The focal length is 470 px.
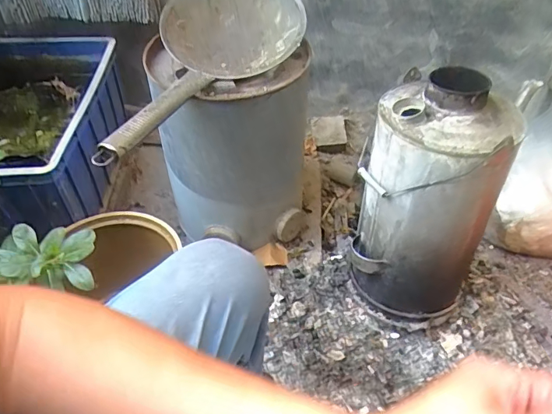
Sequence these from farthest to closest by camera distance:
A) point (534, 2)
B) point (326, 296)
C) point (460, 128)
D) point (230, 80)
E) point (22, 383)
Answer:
1. point (534, 2)
2. point (326, 296)
3. point (230, 80)
4. point (460, 128)
5. point (22, 383)

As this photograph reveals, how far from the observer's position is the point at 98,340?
282 millimetres

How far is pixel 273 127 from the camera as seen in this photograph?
0.873 m

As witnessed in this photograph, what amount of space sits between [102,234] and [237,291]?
55.6cm

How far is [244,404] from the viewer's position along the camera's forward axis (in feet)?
0.867

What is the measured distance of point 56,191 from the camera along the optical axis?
3.007 ft

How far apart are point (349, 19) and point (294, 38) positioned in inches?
15.58

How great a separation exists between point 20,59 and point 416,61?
1.087 metres

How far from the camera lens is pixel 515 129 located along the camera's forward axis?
68.5cm

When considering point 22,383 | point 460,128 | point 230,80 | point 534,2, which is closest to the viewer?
point 22,383

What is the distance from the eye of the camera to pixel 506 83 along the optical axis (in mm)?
1319

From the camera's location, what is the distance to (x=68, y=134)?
3.151 feet

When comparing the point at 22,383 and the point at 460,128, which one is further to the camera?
the point at 460,128

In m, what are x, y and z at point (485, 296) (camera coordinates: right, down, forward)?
(0.437, 0.186, 0.977)

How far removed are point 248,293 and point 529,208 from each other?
33.03 inches

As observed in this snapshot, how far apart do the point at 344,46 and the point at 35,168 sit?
0.813 meters

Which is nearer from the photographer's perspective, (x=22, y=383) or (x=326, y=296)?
(x=22, y=383)

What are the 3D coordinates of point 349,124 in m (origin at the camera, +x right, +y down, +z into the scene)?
(0.213, -0.239, 1.366)

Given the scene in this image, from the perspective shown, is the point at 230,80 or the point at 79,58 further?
the point at 79,58

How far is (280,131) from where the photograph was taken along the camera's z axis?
0.889 meters

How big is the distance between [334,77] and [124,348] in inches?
45.38

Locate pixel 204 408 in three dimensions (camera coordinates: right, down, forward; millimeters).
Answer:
(-40, 114, 264)

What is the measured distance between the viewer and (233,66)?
891 mm
